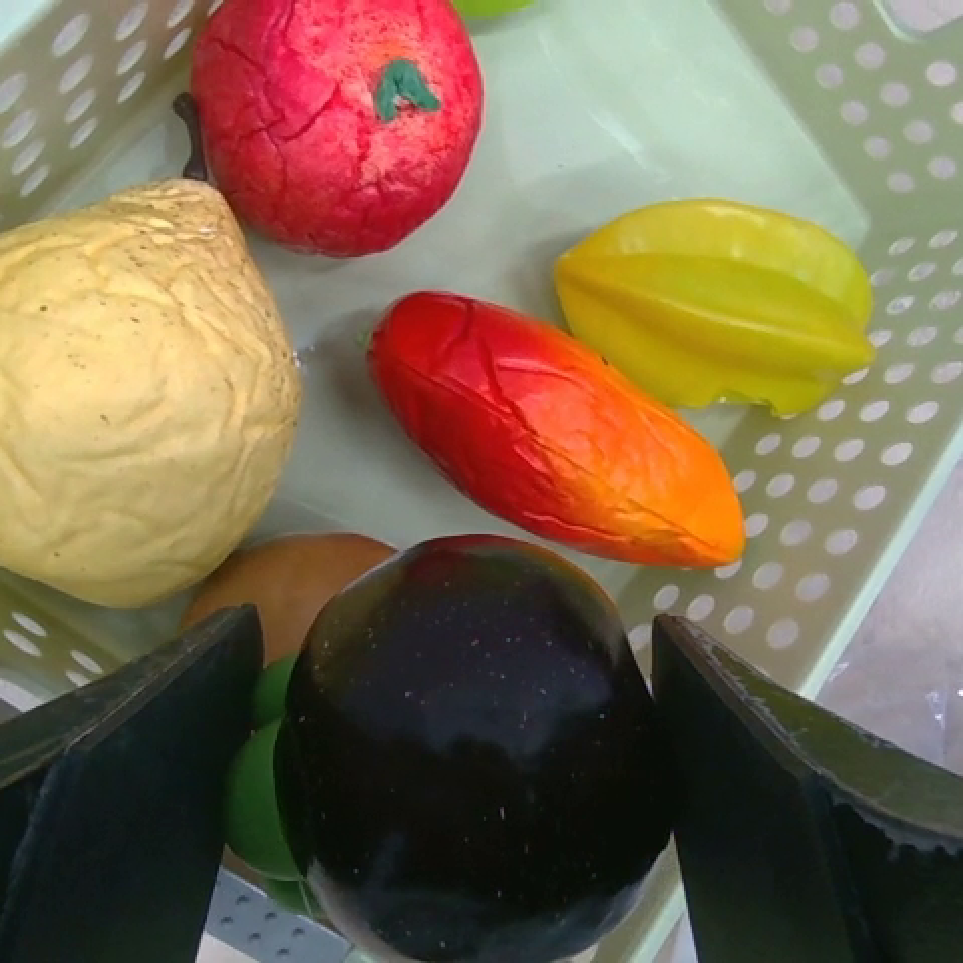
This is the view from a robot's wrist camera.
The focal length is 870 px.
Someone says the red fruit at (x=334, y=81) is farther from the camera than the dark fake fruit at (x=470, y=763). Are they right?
Yes.

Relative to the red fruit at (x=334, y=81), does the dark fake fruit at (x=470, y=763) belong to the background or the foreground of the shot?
The foreground.

